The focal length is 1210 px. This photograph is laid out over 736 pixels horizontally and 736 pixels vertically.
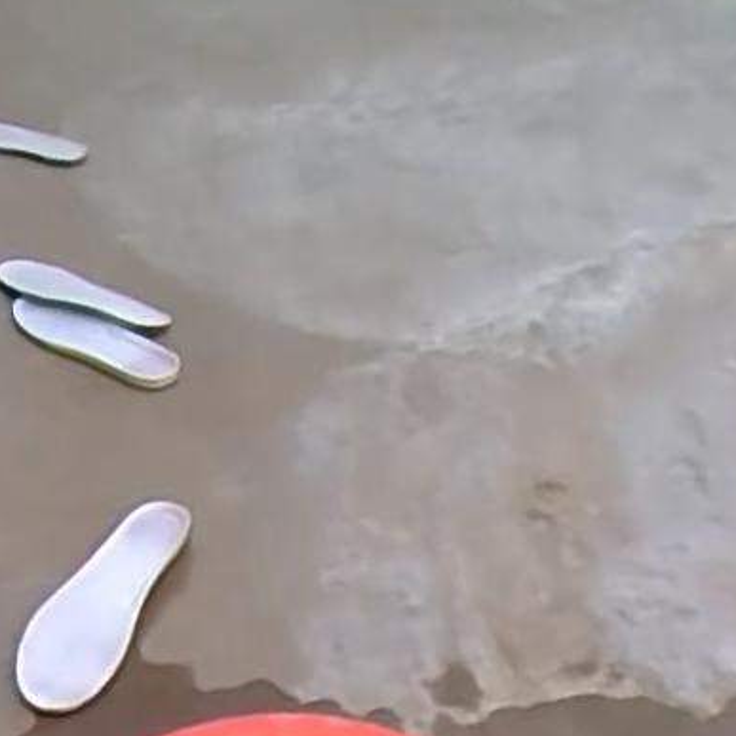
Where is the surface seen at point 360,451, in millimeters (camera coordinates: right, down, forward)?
(-8, 82, 1185)

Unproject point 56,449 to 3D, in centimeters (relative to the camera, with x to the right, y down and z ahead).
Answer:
(-31.5, 8.3, 119.7)

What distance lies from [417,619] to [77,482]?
0.38 m

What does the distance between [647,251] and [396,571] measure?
0.64m

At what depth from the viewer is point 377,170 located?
168.4 centimetres

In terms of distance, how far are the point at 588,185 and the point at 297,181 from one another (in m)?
0.40

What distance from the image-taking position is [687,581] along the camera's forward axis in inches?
42.25

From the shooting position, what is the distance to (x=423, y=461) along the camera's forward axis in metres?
1.17

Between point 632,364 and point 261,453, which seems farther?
point 632,364

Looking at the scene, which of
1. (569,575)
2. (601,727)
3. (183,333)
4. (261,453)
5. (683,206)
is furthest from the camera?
(683,206)

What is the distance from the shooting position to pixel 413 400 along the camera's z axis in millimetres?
1254

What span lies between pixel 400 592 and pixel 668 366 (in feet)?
1.49

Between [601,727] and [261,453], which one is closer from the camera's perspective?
[601,727]

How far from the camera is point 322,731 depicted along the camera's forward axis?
2.487ft

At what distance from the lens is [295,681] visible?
0.94 m

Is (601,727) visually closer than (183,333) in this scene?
Yes

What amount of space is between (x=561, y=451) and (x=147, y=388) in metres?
0.42

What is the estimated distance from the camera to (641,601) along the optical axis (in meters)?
1.05

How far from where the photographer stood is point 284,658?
950 millimetres

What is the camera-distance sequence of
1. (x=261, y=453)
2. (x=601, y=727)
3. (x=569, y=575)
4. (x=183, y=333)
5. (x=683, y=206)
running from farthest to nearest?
(x=683, y=206) → (x=183, y=333) → (x=261, y=453) → (x=569, y=575) → (x=601, y=727)

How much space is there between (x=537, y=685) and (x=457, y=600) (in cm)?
10.3

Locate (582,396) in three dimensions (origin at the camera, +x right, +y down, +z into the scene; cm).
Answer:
(22.1, 3.0, 127.5)

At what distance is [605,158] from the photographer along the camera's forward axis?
1.77 metres
